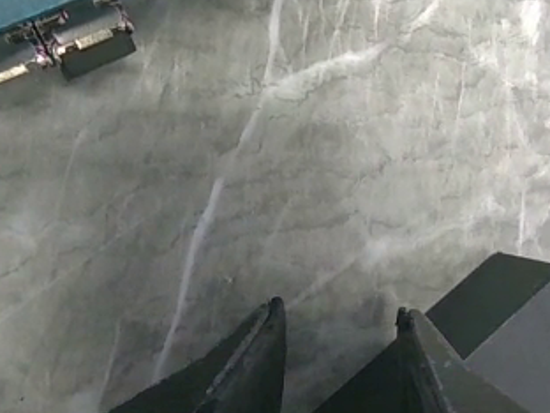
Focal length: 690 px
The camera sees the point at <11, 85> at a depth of 5.2in.
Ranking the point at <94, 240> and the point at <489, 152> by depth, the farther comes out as the point at <489, 152>.
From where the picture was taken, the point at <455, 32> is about 6.6in away.
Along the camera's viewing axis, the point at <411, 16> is 6.4in out.
